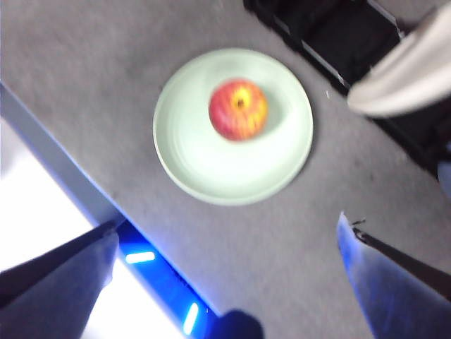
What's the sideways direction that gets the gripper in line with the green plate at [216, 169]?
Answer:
left
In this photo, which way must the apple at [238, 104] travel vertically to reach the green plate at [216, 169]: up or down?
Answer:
down
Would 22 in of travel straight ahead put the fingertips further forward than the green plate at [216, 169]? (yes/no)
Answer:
yes
